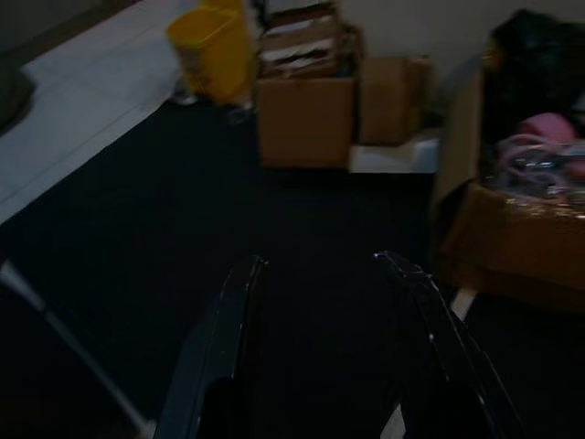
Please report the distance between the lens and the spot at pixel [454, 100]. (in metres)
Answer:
About 0.833 m from the camera.
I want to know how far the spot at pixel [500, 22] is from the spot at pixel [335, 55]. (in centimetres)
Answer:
Around 37.5 cm.
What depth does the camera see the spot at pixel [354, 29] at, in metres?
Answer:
It's 1.015 m away.
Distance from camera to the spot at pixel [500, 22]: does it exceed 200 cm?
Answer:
no
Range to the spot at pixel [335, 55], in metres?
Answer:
Maybe 0.906 m.
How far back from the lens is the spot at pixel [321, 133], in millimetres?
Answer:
Around 987 mm.
